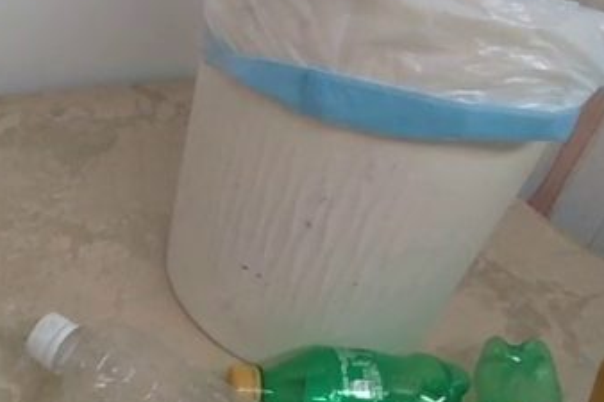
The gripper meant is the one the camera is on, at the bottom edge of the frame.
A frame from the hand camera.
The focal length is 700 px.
Query: Estimate the left/right move needed to align the gripper with the translucent liner bag at 415,16.
A. 8.6 centimetres to the left B. 8.6 centimetres to the right
Result: B
Query: To aim the TCP right at the crushed green bottle at 520,393, is that up or down in the image?
A. up B. down
Result: B
Query: Would a 11 centimetres advance of the TCP along its approach vector fall short of the bin at 379,233?
A. Yes B. No
Result: A
Query: Where is the bin at 379,233 left-right relative to the gripper fingers, and how far?
A. 8.6 centimetres to the left B. 8.6 centimetres to the right
Result: B
Query: How far ahead, along the approach direction, is the translucent liner bag at 415,16 from the gripper fingers?
A. 25.4 centimetres B. 16.5 centimetres C. 39.3 centimetres D. 10.7 centimetres
Result: A
Query: which way to nudge the arm for the crushed green bottle at 520,393, left or right
A. left B. right
Result: B
